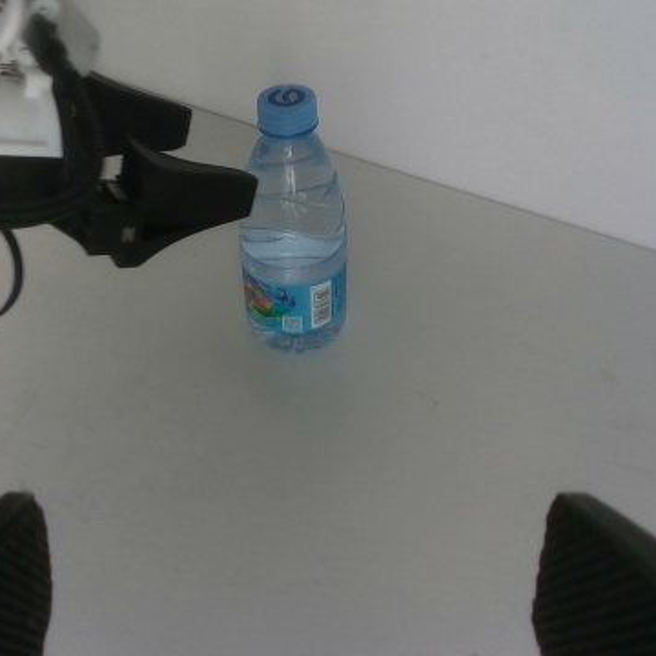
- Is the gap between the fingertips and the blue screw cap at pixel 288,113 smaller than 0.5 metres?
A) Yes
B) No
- A
